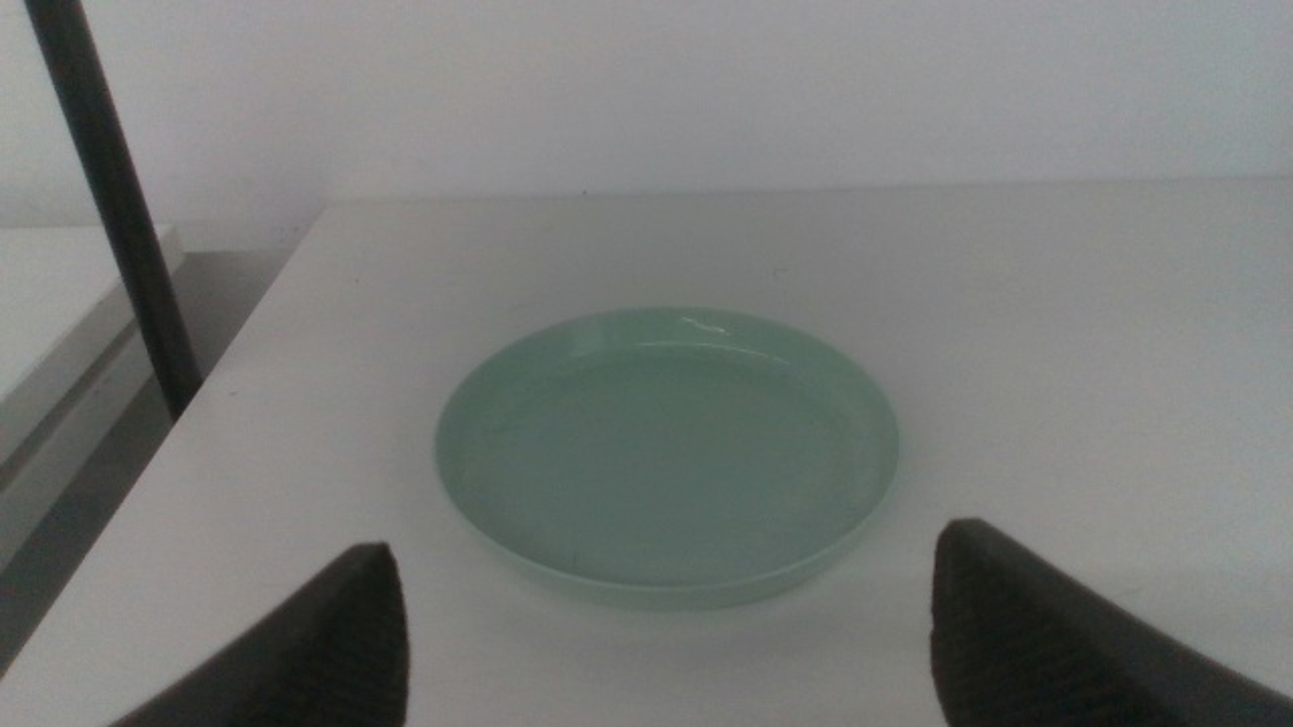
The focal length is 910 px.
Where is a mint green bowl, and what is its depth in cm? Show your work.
Position in the image: (667, 445)
Edge pixels: (439, 424), (893, 474)
Size in the image = sqrt((893 - 439)**2 + (474 - 424)**2) = 457 px
Actual size ~ 18.6 cm
Depth = focal length * actual size / size in the image = 910 * 18.6 / 457 = 37.0 cm
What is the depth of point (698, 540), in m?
0.337
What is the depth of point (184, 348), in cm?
43.3
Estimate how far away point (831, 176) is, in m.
0.629
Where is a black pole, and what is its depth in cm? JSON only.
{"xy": [112, 202], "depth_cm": 39.0}
